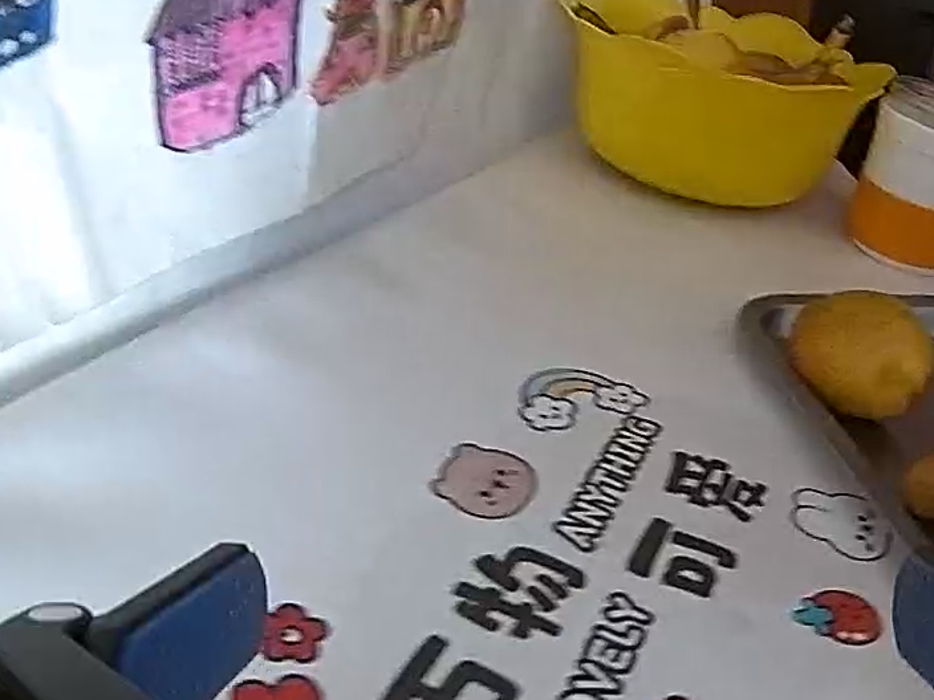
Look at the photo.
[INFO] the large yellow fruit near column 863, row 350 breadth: 6.1 centimetres
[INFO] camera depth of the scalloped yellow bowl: 55.3 centimetres
